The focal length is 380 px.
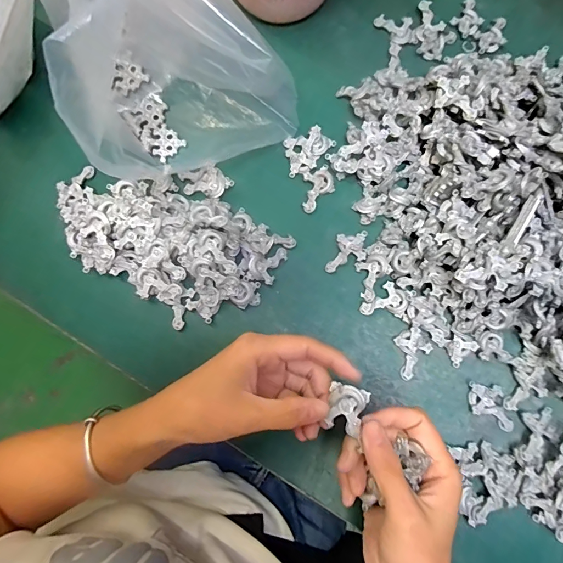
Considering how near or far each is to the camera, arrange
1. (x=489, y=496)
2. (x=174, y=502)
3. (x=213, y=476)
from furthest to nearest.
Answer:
(x=213, y=476)
(x=174, y=502)
(x=489, y=496)

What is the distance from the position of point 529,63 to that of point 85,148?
0.415m

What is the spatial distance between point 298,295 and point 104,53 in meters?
0.313

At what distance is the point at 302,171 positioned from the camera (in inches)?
15.26

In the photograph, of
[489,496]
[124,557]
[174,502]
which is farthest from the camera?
[174,502]

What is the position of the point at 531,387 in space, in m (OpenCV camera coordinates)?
(0.221, 0.094, 0.339)

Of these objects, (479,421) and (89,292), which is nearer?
(479,421)

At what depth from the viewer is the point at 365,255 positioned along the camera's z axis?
0.364 m

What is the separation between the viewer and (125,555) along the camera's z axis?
24.4cm

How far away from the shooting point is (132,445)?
248 millimetres

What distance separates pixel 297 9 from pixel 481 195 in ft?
0.893

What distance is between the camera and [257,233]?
0.369m

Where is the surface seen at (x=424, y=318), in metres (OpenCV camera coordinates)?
(0.129, 0.033, 0.344)

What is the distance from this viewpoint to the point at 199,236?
1.120 ft

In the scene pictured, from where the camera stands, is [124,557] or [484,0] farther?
[484,0]

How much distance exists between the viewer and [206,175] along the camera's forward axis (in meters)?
0.382

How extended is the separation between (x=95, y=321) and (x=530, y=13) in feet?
1.900

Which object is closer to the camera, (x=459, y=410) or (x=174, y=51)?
(x=459, y=410)

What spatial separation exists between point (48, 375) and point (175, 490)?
2.809ft

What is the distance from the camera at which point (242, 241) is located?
366mm

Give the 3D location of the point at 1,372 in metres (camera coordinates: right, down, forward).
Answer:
(-0.771, 0.251, 1.055)

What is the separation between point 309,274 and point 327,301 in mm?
31

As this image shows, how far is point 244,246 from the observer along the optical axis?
1.207 ft
